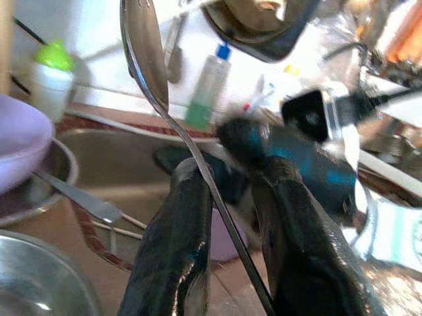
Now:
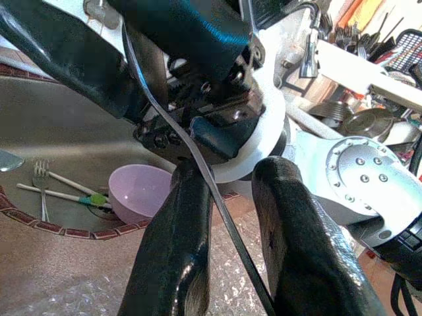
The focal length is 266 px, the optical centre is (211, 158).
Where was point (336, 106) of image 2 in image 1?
[393, 141]
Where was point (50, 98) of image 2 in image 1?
[121, 145]
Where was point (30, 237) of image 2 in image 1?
[117, 277]
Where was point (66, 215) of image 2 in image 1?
[131, 252]
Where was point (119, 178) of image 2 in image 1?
hidden
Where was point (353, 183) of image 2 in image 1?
out of view
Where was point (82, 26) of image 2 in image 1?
moved
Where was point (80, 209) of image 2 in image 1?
hidden
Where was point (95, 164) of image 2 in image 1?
[154, 203]
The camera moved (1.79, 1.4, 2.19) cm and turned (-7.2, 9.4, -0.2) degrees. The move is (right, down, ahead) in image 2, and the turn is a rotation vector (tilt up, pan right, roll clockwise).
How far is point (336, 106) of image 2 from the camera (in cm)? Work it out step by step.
Match in image 1: (393, 141)
Lens distortion: small
Corrected for the turn = (393, 141) rotated by (7.2, -9.4, 0.2) degrees = (337, 111)
Disparity in y = 111 - 106 = 5 px, too small to triangulate
Depth: about 101.3 cm
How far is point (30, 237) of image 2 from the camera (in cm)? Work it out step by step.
Match in image 1: (117, 277)
Lens distortion: small
Corrected for the turn = (117, 277) rotated by (7.2, -9.4, 0.2) degrees = (70, 245)
Disparity in x = 70 - 30 = 40 px
Pixels from centre = 70 - 211 = -141 px
Depth = (focal length * move right - pixels from centre * move ahead) / disparity = (266 * 1.79 - (-141) * 2.19) / 40 = (476.14 - (-308.79)) / 40 = 784.93 / 40 = 19.6 cm
